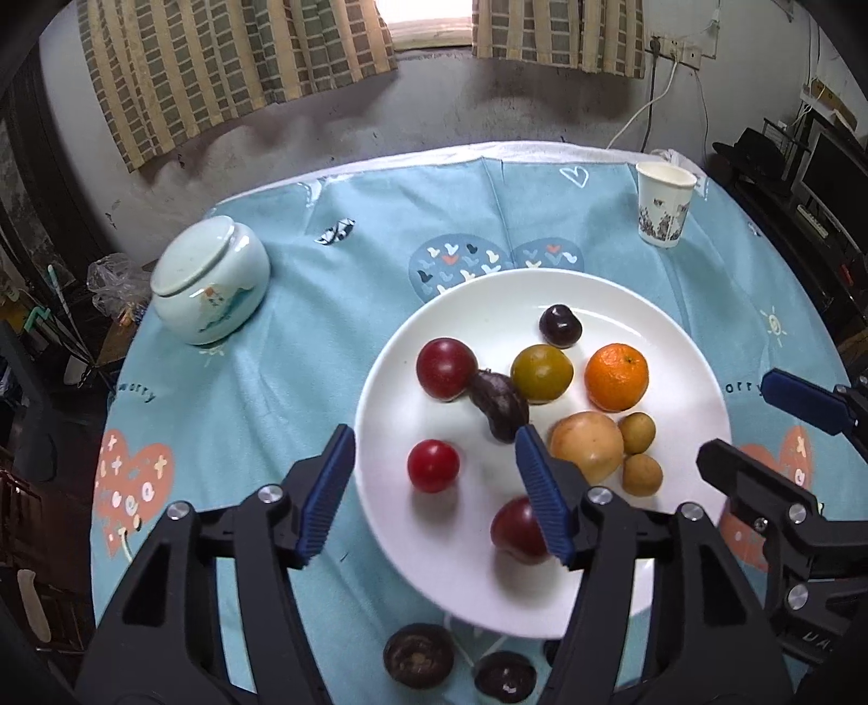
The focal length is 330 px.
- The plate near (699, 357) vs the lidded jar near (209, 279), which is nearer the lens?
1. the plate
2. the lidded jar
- 1.
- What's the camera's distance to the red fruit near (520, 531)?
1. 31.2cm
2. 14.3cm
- 2.
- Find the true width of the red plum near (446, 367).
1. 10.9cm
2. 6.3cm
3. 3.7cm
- 3.
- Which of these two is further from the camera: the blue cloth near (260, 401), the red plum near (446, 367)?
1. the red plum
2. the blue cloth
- 2.
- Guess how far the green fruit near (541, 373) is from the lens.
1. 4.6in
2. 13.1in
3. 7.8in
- 3.
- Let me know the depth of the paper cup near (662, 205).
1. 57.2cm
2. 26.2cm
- 2.
